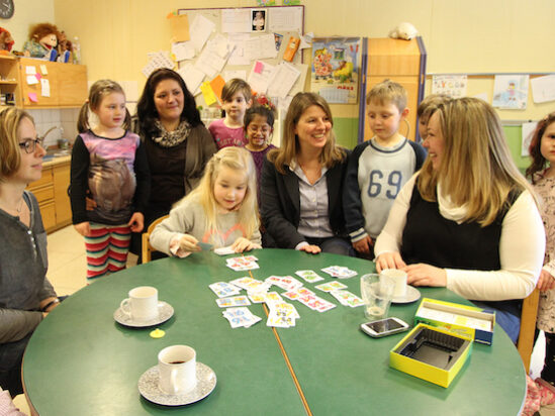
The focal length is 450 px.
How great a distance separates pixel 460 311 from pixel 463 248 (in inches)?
18.0

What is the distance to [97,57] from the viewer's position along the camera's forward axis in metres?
5.54

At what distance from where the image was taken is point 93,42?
552cm

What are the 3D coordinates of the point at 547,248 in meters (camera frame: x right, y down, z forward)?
(1.27, 0.19, 2.13)

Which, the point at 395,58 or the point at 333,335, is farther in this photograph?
the point at 395,58

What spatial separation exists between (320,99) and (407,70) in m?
2.39

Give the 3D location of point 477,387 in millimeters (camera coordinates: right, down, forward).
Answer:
(468, 419, 1056)

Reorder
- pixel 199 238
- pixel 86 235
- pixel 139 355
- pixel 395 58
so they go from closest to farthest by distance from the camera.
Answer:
pixel 139 355
pixel 199 238
pixel 86 235
pixel 395 58

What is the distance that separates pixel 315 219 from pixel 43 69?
3938 millimetres

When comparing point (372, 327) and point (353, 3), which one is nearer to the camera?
point (372, 327)

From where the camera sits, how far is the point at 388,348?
1.21 meters

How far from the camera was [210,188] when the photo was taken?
2154 mm

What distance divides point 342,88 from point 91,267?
3313 millimetres

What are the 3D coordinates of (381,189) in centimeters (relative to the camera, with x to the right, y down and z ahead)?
(57, -10, 247)

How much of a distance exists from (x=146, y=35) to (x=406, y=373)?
5.24 metres

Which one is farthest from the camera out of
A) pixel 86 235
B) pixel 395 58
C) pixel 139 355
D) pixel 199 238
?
pixel 395 58

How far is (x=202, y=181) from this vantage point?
7.20 feet

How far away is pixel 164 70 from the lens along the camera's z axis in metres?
2.76

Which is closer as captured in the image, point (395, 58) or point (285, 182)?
point (285, 182)

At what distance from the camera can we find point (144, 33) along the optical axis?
536 cm

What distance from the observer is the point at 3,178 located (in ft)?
5.19

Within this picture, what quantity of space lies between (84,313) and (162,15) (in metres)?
4.72

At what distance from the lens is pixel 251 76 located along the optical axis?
5.17 m
